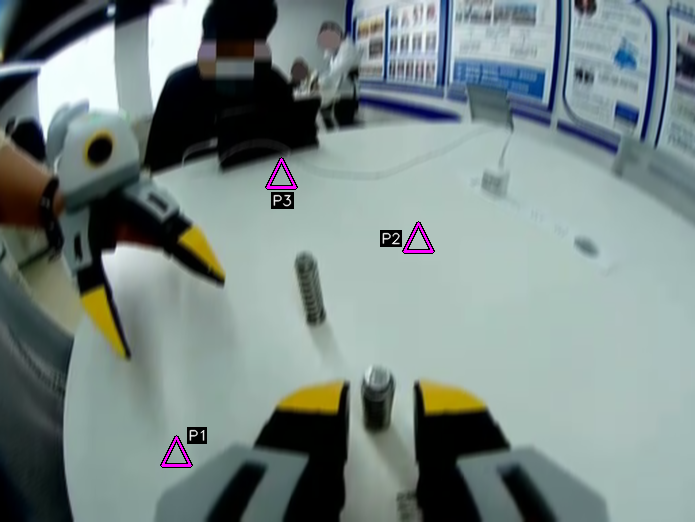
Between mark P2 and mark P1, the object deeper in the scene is mark P2.
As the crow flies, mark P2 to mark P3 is 11.6 inches.
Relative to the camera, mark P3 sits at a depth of 18.9 inches.
